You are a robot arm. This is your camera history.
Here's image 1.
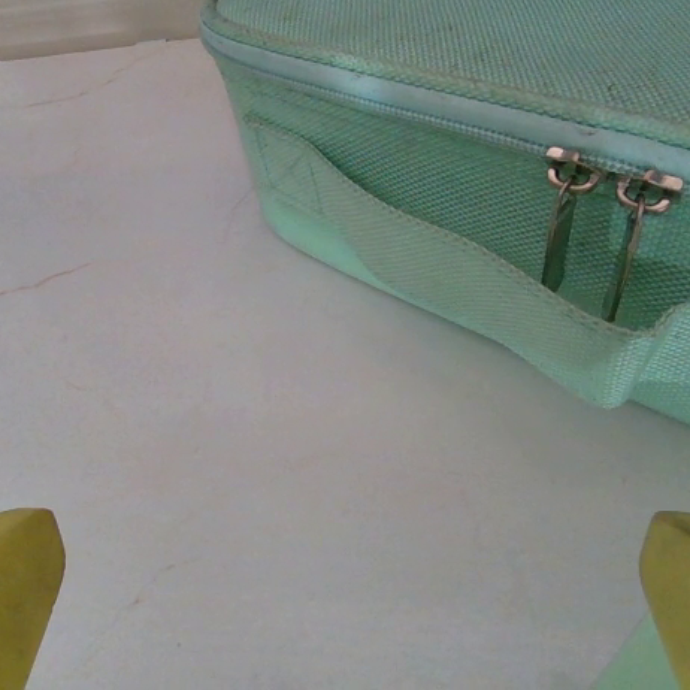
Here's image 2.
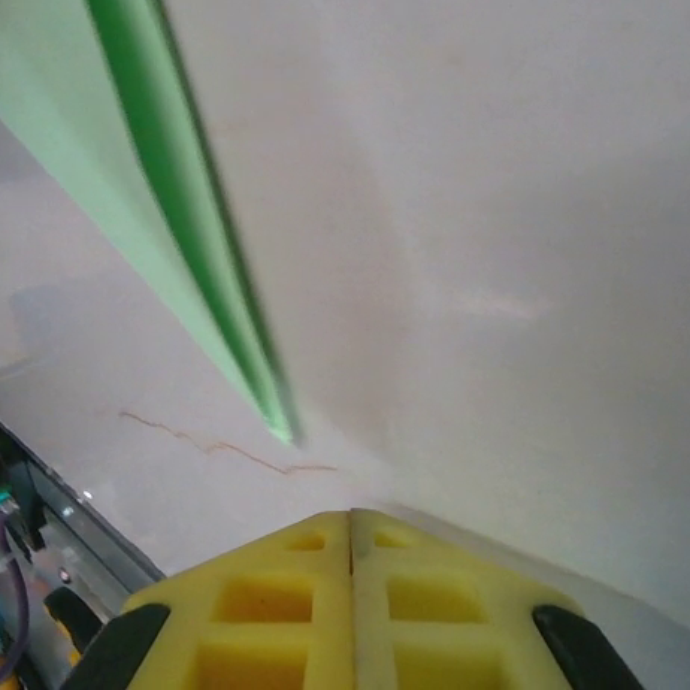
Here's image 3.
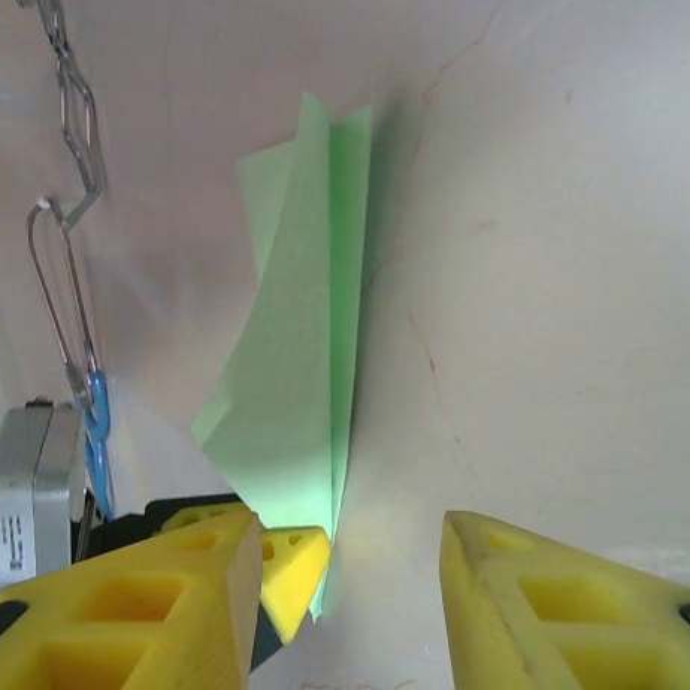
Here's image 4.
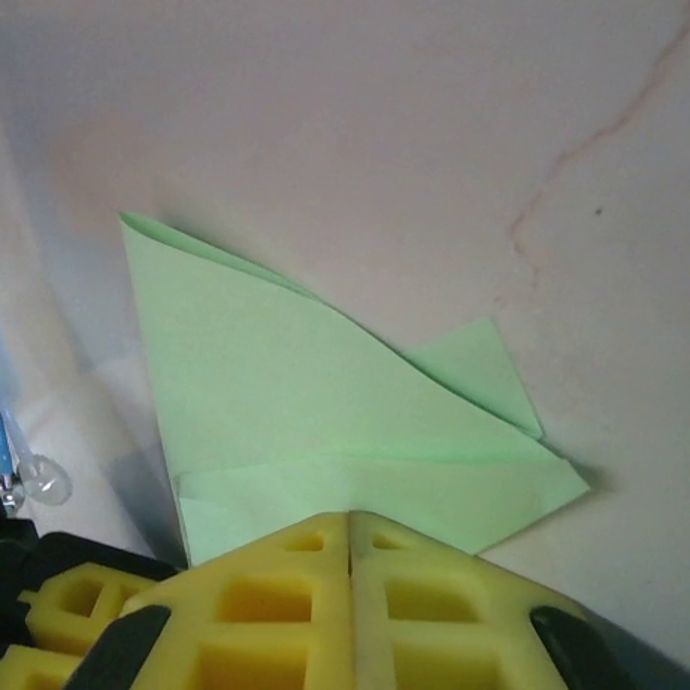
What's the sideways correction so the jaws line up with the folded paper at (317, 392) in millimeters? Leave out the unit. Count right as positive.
-6
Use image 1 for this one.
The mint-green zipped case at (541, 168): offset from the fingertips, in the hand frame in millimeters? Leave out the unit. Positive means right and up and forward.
+42, +46, +64
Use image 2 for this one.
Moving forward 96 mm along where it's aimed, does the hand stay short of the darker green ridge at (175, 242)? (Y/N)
N.
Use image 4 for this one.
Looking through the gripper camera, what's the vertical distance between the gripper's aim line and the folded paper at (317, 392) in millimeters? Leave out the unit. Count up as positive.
+23
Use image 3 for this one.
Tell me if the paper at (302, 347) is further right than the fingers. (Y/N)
N.
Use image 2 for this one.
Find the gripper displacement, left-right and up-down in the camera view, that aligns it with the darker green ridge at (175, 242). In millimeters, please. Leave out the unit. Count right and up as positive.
-35, +36
